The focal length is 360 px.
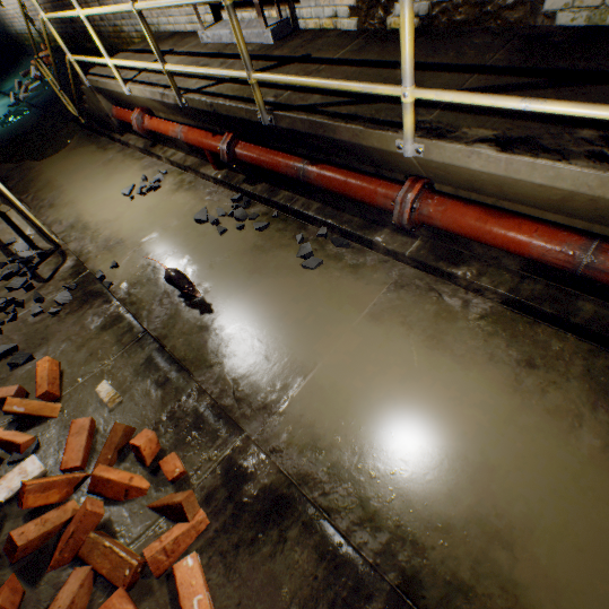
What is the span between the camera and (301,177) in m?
3.00

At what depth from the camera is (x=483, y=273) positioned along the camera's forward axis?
7.91ft

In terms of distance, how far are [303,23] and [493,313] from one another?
3347mm

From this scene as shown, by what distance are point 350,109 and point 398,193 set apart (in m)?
0.64

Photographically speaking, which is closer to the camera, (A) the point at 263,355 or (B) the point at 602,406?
(B) the point at 602,406

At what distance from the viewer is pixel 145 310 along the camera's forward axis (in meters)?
3.14

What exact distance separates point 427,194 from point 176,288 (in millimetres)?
2040

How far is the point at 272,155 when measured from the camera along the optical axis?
3170mm

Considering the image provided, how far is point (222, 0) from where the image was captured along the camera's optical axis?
7.00ft

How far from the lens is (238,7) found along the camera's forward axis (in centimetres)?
393

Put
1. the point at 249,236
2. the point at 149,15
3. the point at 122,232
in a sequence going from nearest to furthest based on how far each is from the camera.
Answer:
the point at 249,236 < the point at 122,232 < the point at 149,15

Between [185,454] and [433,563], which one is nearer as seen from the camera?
[433,563]

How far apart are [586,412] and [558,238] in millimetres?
898

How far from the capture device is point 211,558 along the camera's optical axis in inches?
69.4

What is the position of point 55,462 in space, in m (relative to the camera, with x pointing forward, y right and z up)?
(2.13, -1.50, -0.95)

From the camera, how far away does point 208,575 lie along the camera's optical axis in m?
1.72

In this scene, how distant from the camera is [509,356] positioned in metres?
2.19

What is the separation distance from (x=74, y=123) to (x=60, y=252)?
14.0 ft

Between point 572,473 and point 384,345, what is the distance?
109 cm

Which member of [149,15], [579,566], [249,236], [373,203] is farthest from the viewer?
[149,15]

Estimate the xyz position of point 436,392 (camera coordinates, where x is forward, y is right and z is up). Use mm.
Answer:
(2156, 759, -506)

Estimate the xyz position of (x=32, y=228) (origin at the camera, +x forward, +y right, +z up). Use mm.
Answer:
(3969, -3138, 875)

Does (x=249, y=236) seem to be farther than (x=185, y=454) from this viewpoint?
Yes
